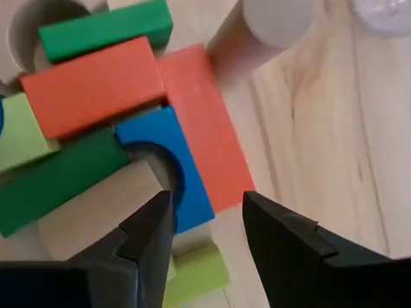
Robot, is the blue arch block @ (194,186) under 20 mm from your finger tips? True or false? -> False
